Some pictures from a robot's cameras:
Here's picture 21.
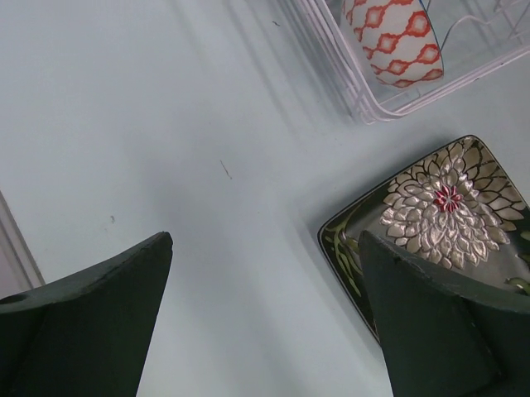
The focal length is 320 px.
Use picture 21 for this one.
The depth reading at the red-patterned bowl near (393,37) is 24 centimetres.
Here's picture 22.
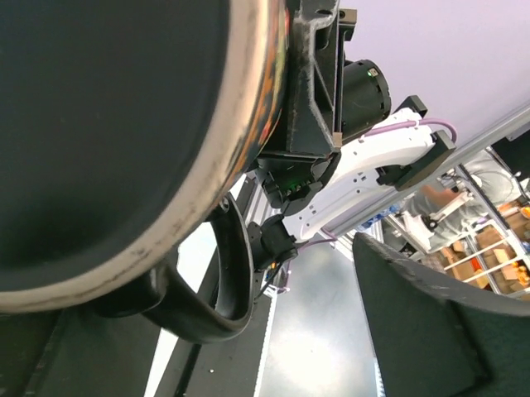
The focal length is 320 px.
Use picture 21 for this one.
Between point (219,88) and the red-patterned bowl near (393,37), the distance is 19 centimetres.
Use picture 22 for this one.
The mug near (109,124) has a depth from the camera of 5 centimetres.
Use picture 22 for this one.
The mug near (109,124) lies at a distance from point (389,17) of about 78 centimetres.
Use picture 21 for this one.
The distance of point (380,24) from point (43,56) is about 37 centimetres.
